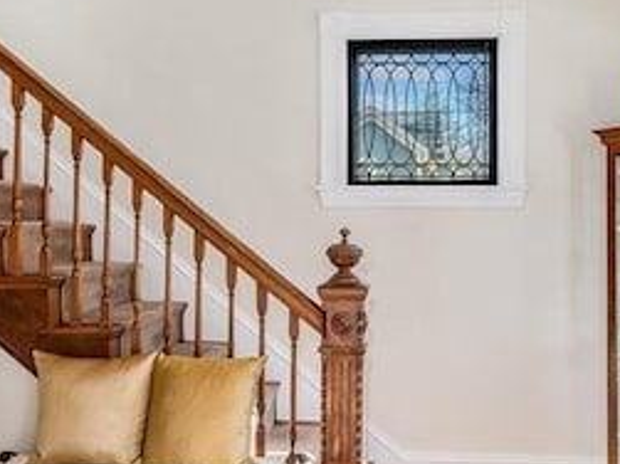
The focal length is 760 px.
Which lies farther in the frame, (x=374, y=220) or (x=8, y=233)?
(x=374, y=220)

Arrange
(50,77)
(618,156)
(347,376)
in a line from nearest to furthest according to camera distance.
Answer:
(347,376) < (618,156) < (50,77)

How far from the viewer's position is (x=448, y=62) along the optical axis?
3552 mm

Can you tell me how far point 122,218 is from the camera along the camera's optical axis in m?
3.71

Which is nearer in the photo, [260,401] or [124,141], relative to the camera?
[260,401]

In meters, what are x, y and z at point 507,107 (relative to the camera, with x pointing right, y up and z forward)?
(0.92, 0.58, 3.44)

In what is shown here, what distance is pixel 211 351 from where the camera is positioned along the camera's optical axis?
11.1ft

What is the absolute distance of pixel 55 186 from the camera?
3.75 m

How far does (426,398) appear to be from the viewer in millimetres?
3543

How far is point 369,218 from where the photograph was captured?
11.7 feet

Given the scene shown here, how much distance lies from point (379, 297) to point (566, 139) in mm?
1137

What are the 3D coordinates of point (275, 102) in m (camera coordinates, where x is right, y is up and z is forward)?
(-0.15, 0.62, 3.62)

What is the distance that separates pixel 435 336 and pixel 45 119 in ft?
6.29

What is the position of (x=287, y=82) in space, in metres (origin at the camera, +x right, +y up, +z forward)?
(-0.09, 0.71, 3.60)

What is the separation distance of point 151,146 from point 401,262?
4.30 ft

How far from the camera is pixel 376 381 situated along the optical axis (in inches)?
141

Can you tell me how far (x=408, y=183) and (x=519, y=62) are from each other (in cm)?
76

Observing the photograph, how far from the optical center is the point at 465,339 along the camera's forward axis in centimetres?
352

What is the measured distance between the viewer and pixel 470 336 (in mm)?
3514

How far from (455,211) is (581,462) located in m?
1.29

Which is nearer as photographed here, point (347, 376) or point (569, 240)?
point (347, 376)

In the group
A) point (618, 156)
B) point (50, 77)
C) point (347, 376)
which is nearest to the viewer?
point (347, 376)

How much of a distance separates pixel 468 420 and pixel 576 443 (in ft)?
1.66
